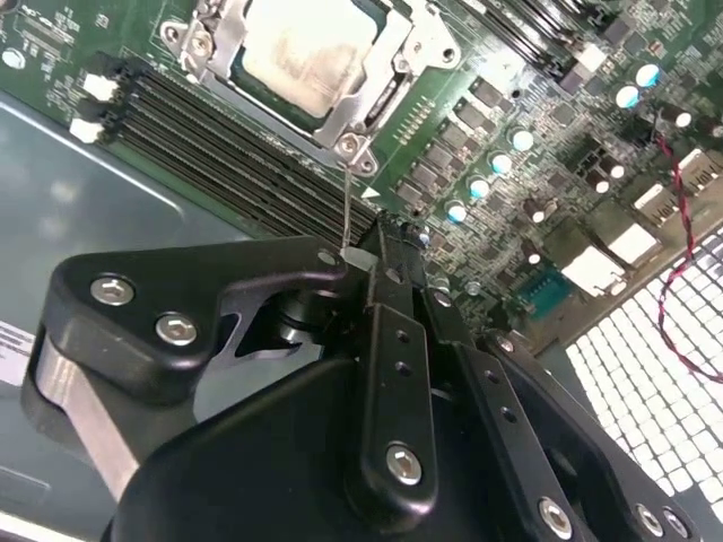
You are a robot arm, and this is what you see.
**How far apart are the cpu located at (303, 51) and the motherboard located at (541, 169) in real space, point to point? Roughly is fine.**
About 112 millimeters apart.

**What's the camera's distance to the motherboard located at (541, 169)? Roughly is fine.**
It's about 197 millimeters away.

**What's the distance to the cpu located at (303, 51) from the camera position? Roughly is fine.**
Roughly 169 millimeters.

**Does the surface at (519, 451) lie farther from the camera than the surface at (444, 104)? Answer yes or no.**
No.

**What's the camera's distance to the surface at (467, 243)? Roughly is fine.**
Somewhere near 218 millimeters.

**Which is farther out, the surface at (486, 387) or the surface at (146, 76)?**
I think the surface at (146, 76).

